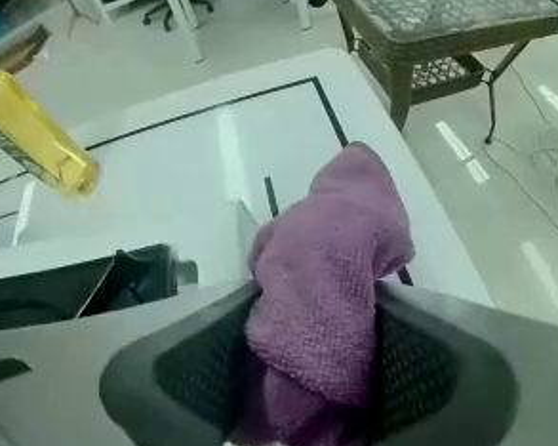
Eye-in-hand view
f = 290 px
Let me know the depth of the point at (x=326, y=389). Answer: 8.9 centimeters.
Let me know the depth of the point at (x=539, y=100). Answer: 102.9 centimeters.
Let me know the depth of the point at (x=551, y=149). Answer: 93.1 centimeters.
